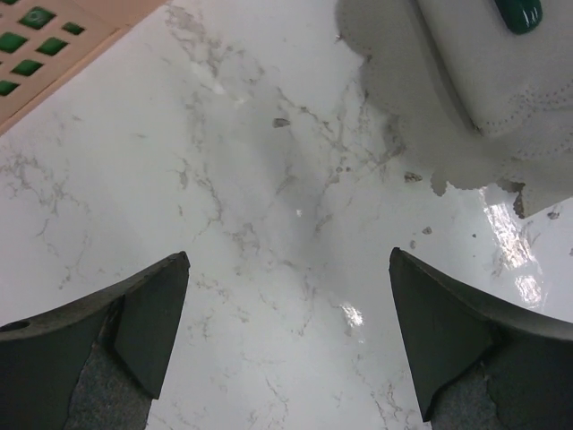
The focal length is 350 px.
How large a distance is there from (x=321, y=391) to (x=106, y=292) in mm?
188

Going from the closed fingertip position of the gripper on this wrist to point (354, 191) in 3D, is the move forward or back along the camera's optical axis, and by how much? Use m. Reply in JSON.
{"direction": "forward", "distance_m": 0.065}

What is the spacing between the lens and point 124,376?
3.64 inches

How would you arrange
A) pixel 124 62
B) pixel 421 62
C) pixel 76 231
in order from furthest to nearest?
pixel 76 231 > pixel 124 62 > pixel 421 62

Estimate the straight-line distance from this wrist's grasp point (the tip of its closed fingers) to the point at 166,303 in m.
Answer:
0.051

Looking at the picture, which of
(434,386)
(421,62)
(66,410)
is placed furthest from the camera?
(421,62)

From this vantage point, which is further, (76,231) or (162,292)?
(76,231)

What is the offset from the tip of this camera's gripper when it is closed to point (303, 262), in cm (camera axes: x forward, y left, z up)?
(7.7, -1.0, -1.1)

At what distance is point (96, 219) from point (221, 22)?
0.506 ft

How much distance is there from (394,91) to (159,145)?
0.148m

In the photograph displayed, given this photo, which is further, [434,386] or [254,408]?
[254,408]

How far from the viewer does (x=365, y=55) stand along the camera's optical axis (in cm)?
19.8

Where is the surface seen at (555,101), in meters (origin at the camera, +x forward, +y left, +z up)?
(0.180, -0.137, 0.059)

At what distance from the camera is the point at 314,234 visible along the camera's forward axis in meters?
0.222

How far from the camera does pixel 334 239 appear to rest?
0.726 feet

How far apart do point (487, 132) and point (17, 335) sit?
203mm

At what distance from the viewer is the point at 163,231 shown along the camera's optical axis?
0.236 m

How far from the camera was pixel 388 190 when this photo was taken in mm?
212

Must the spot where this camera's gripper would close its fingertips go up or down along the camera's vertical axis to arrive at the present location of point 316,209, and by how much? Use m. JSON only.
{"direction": "up", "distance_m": 0.023}

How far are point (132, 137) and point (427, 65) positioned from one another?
185 mm

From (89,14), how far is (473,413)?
0.242 metres

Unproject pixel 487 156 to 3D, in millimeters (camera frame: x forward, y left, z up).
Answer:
(185, -104, 32)

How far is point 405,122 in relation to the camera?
19.4 centimetres

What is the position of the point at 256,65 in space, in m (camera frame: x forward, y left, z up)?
(0.209, 0.021, 0.090)

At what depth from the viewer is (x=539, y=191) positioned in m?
0.182

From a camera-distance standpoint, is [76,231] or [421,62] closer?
[421,62]

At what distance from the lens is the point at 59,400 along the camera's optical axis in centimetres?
6.7
